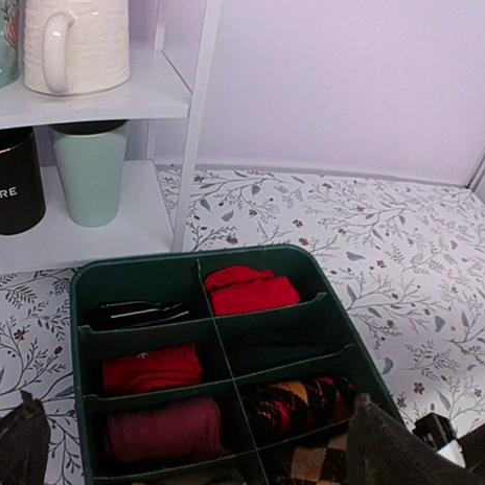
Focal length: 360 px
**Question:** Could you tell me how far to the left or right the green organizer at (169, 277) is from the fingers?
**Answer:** 2.5 cm left

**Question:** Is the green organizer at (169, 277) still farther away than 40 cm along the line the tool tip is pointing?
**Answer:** no

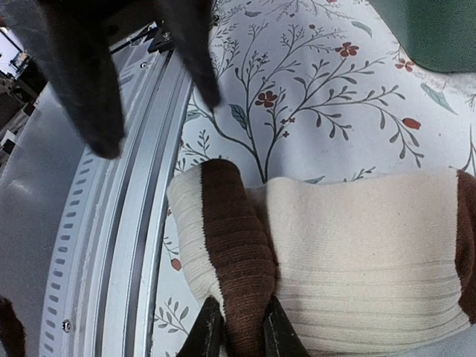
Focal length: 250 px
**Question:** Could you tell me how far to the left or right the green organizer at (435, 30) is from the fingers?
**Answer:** 11.3 cm right

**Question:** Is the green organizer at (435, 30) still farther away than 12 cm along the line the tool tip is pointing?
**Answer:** no

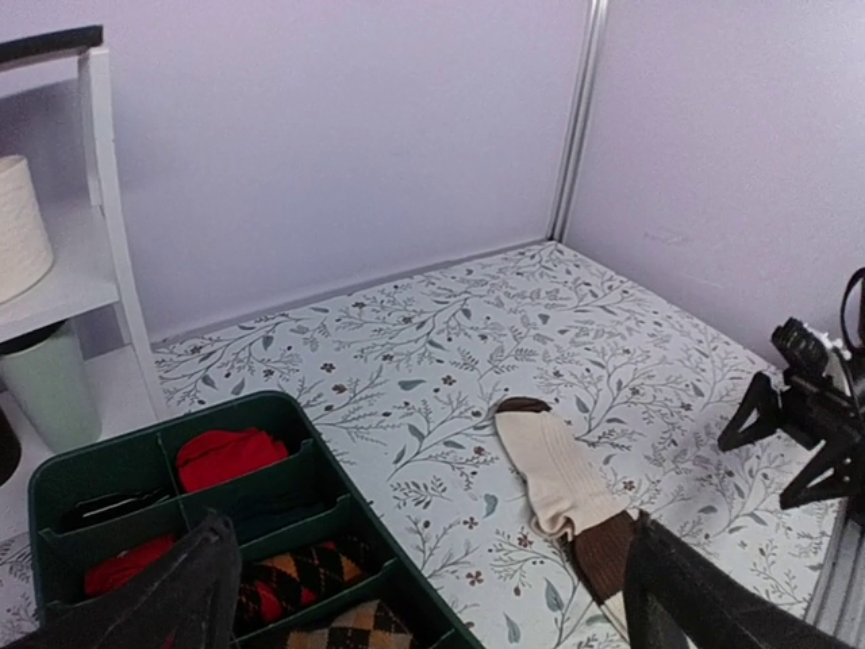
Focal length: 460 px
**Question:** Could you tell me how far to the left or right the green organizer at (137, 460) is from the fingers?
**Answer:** 23.2 cm left

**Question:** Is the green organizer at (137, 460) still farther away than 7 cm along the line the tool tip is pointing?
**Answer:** yes

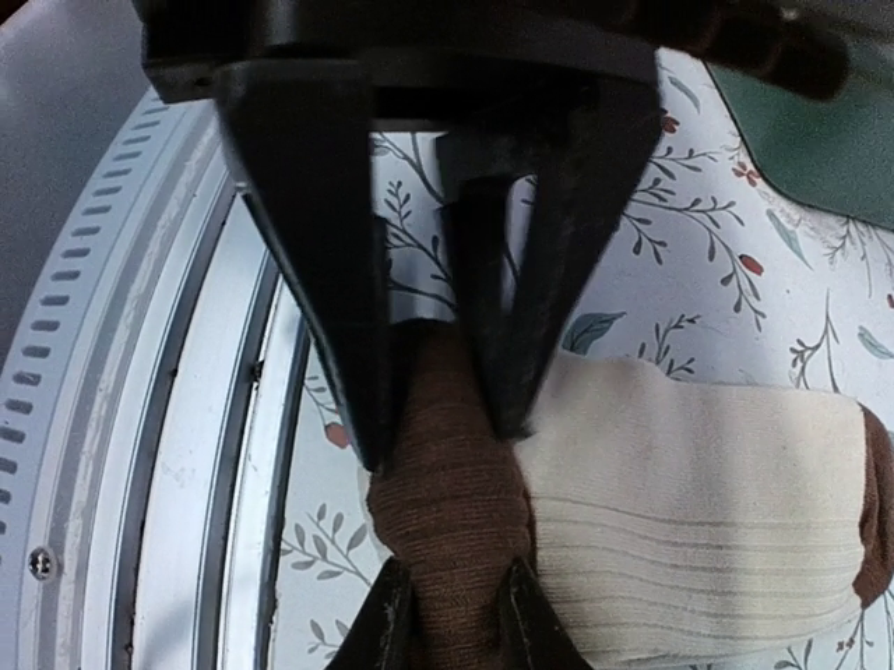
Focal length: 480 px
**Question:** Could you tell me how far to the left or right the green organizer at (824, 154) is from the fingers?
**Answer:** 14.8 cm right

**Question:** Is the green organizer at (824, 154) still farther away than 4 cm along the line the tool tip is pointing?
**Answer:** yes

